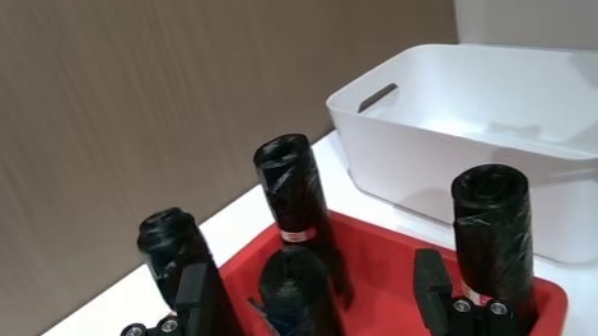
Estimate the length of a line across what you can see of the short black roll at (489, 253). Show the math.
Physical span ≈ 4.2 cm
Endpoints: (457, 256), (532, 251)
Span in pixels = √((532 − 457)² + (256 − 251)²) = 75 px
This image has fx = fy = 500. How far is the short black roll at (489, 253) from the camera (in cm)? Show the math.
Depth = focal length × physical span ÷ span in pixels = 500 × 4.2 ÷ 75 = 28.0 cm
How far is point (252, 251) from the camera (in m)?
0.43
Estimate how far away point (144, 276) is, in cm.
55.4
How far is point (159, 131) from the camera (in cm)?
56.3
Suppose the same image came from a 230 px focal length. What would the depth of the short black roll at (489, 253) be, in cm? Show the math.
Depth = focal length × physical span ÷ span in pixels = 230 × 4.2 ÷ 75 = 12.9 cm
